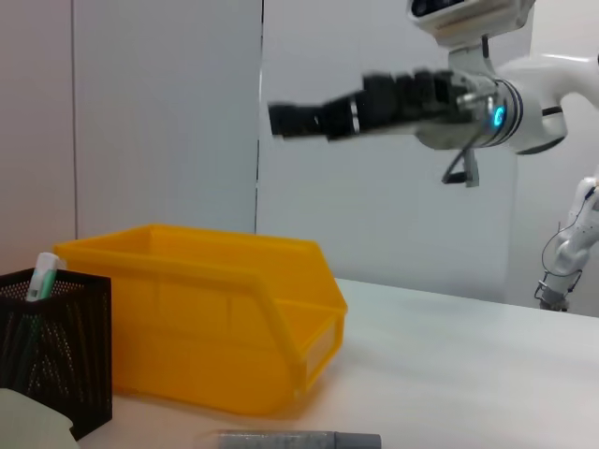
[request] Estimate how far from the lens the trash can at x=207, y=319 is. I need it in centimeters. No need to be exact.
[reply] About 44 cm from the camera.
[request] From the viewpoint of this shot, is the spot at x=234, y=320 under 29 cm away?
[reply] Nope.
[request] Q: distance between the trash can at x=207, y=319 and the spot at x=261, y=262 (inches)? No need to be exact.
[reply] About 5 in apart.
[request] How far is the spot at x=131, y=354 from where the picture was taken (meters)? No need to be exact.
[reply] 0.47 m or so.
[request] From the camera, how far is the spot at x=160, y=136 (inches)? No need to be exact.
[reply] The camera is 27 in from the spot at x=160, y=136.
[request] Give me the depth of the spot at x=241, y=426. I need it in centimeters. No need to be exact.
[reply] It's 43 cm away.
